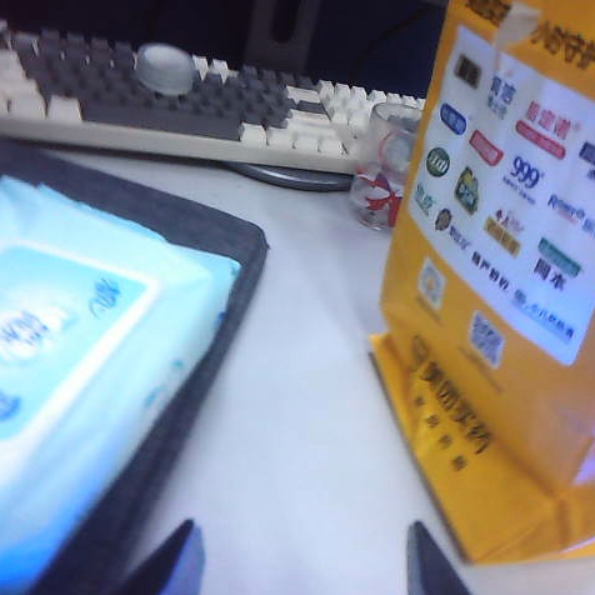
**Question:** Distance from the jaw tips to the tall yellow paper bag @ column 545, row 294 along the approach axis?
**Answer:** 0.108 m

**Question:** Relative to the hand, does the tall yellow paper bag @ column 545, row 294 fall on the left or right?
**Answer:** Right

